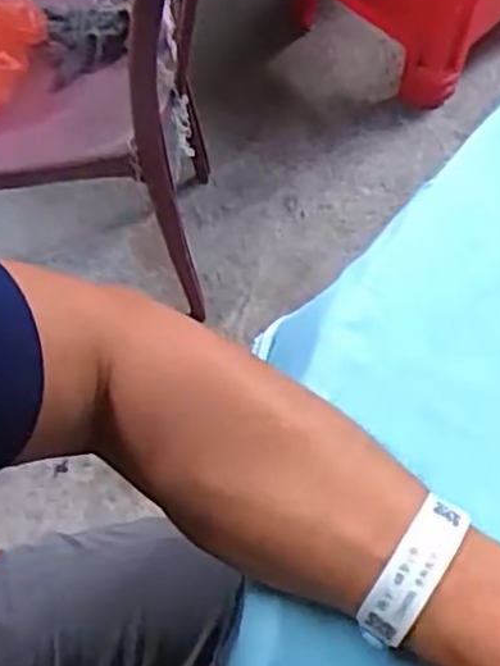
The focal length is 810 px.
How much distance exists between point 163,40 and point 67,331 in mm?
831

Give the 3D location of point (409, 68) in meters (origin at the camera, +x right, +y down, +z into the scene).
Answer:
(0.314, -0.519, 1.621)

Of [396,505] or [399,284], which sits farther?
[399,284]

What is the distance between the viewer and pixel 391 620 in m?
0.325

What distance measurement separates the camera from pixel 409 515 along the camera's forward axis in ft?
1.113

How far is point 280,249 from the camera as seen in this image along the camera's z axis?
1.508 m

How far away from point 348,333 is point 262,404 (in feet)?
0.329

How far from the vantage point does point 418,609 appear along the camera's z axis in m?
0.321

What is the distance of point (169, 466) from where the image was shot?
361mm

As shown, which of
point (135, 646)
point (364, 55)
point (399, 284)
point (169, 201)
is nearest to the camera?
point (399, 284)

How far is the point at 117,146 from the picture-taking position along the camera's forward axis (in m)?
1.007

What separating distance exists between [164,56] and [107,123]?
0.458 feet

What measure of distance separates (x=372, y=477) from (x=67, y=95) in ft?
2.870

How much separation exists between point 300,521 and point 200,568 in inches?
12.59

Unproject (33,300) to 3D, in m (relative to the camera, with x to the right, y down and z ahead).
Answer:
(-0.094, -0.014, 0.354)

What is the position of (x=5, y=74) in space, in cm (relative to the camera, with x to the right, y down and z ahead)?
(-30.5, -32.2, 102.9)

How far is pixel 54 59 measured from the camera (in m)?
1.114

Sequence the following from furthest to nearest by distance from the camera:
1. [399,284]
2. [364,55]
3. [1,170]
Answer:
[364,55], [1,170], [399,284]

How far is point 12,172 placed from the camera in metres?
1.024

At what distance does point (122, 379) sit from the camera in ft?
1.177

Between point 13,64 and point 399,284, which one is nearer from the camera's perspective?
point 399,284

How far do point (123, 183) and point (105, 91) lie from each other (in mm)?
311
